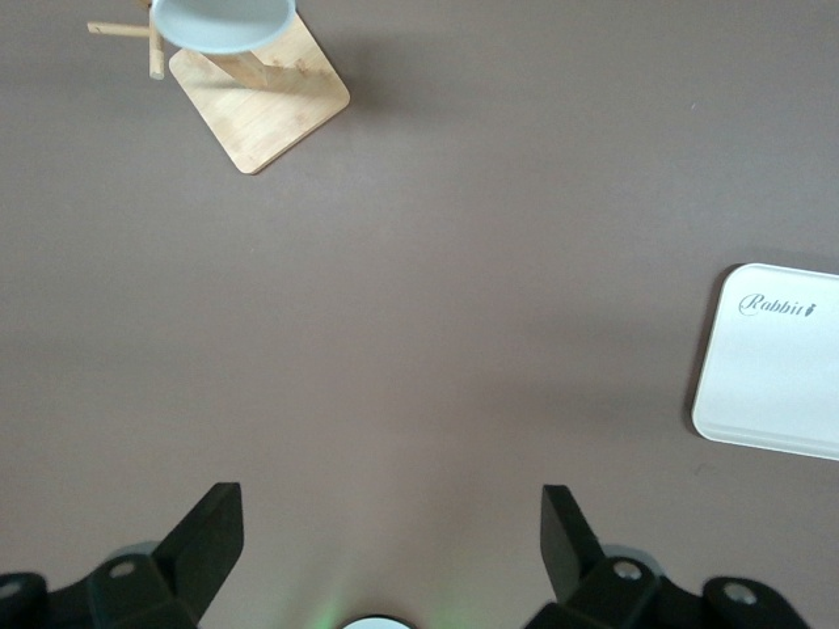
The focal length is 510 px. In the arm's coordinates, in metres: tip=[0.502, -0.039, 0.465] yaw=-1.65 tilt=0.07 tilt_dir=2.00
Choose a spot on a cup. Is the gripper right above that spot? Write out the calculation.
Cup: at (224, 20)
Where the gripper would land: (438, 324)
Offset right in the picture ≈ -0.136 m
Offset up in the picture ≈ 0.251 m
Picture right, in the arm's axes = (cos(yaw), sin(yaw)) = (cos(-1.65), sin(-1.65)) = (-0.079, -0.997)
Picture up, in the arm's axes = (-sin(yaw), cos(yaw)) = (0.997, -0.079)
Move = offset right × picture right + offset up × picture up = -0.136 × (-0.079, -0.997) + 0.251 × (0.997, -0.079) = (0.261, 0.116) m
Goal = tip + move = (0.502, -0.039) + (0.261, 0.116) = (0.763, 0.077) m
Length of the move = √(0.261² + 0.116²) = 0.286 m
Lined up (within 0.02 m)? 0.286 ≥ 0.02, so no
